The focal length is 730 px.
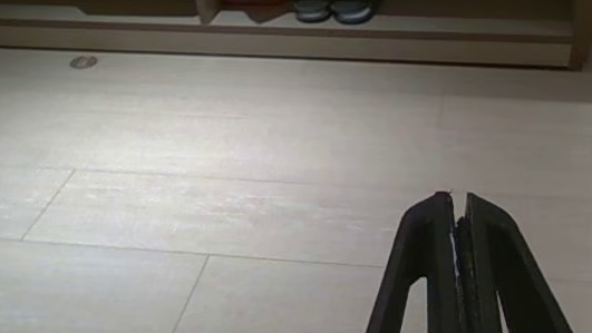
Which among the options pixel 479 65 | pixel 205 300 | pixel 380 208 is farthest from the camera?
pixel 479 65

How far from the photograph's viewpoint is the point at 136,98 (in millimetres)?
1572

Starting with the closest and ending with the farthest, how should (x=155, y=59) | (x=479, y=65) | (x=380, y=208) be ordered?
(x=380, y=208) < (x=479, y=65) < (x=155, y=59)

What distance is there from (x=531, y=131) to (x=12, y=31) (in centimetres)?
118.9

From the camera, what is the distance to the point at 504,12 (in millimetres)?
1601

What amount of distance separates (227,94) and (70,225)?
45.3cm

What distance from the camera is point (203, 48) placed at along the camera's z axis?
5.564 ft

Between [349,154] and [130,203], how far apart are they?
0.389 metres

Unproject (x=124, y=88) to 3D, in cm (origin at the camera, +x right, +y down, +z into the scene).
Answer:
(-35.2, -15.9, 161.1)

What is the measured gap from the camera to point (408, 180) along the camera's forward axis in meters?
1.257

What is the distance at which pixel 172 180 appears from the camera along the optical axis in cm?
132.4

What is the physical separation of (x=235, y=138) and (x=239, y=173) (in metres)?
0.111

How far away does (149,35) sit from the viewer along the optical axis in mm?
1716

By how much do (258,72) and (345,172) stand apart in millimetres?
411

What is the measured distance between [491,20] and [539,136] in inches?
14.22

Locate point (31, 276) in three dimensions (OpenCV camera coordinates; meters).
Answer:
(-0.398, 0.171, 1.156)

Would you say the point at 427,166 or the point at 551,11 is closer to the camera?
the point at 427,166

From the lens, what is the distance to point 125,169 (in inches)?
53.70

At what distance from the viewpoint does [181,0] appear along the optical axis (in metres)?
1.788

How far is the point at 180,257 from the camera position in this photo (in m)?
1.155

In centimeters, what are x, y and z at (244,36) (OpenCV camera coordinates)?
(-10.5, -28.0, 165.6)

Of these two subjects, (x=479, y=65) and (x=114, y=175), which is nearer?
(x=114, y=175)
